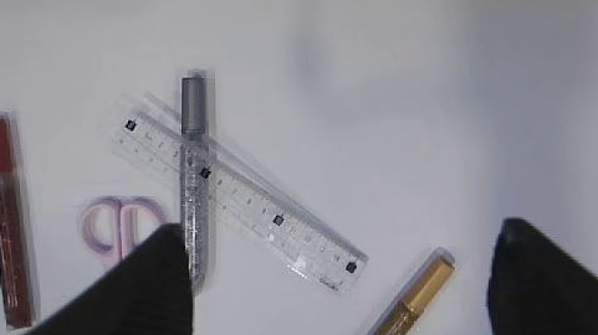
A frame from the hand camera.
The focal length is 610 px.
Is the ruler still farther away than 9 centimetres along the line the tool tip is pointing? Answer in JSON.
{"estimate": true}
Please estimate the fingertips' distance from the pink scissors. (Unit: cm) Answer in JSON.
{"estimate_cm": 28.2}
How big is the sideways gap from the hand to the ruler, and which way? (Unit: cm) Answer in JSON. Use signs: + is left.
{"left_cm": 5.0}
